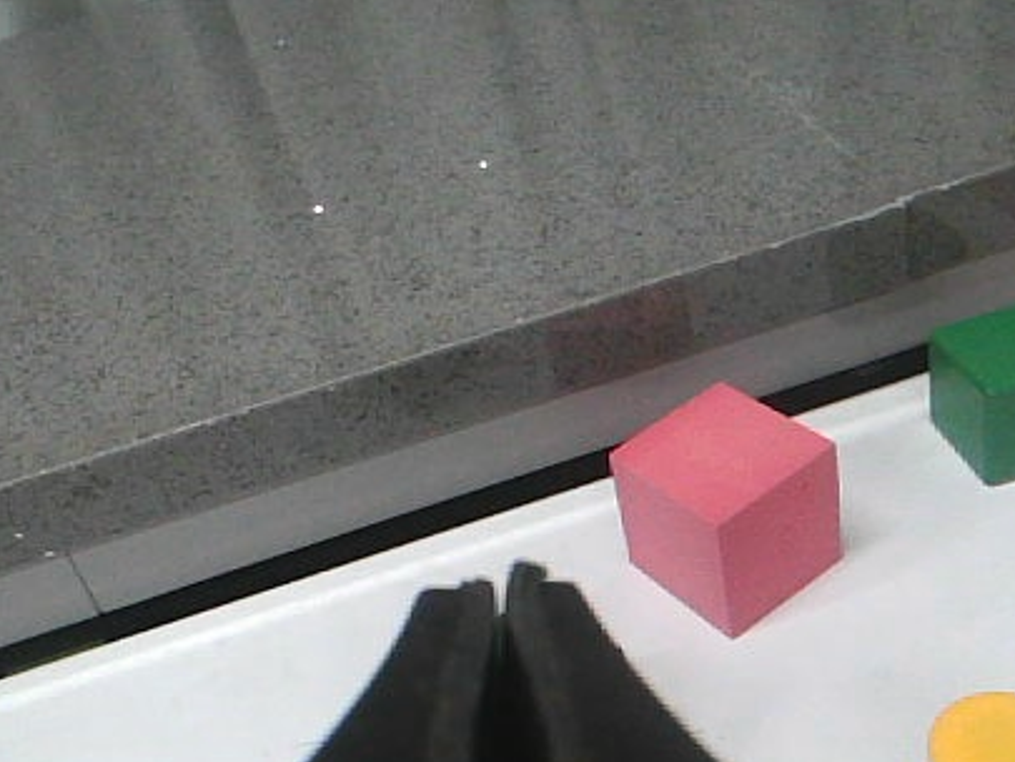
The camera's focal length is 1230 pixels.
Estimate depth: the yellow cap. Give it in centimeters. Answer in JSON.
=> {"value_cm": 32.5}
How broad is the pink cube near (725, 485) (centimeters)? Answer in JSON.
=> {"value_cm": 9.0}
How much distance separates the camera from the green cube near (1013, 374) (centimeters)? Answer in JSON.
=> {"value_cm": 48.0}
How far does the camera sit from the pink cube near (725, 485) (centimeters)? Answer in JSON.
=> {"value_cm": 44.8}
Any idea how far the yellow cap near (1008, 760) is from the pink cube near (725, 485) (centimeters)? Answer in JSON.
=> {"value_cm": 14.7}
